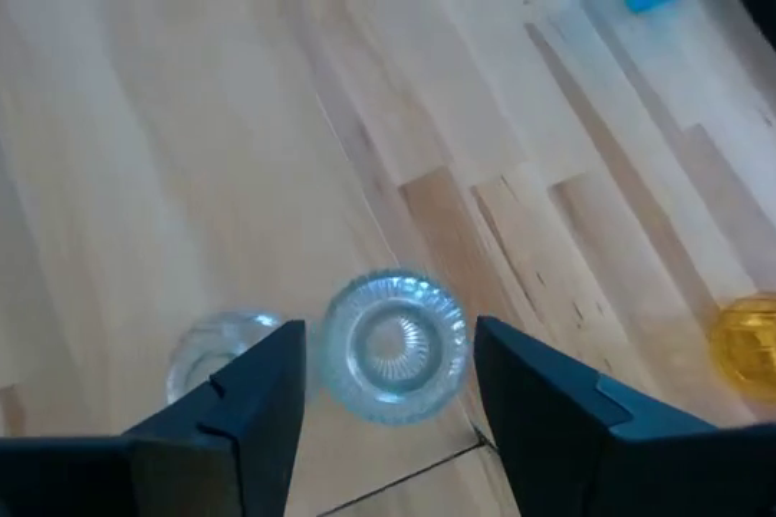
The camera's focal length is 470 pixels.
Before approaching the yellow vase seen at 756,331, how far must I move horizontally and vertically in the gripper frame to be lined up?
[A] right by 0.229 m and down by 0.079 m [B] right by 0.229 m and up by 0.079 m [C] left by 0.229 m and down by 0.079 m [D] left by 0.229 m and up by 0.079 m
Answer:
A
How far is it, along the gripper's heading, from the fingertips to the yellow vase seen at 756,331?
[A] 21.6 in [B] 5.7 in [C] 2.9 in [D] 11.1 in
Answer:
B
